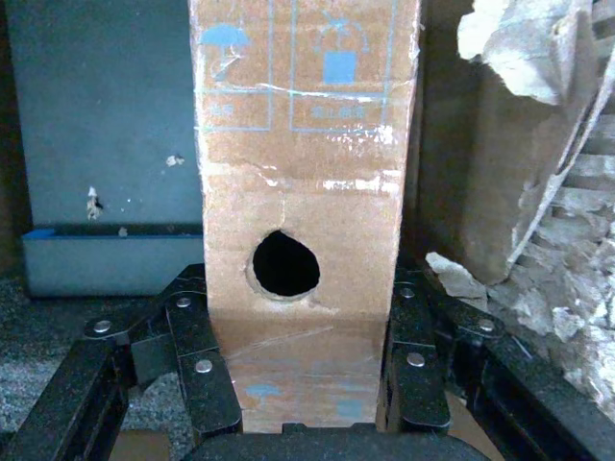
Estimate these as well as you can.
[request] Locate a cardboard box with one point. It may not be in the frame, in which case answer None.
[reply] (306, 173)
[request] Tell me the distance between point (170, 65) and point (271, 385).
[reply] 246 millimeters
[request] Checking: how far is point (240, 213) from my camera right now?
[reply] 103 millimeters
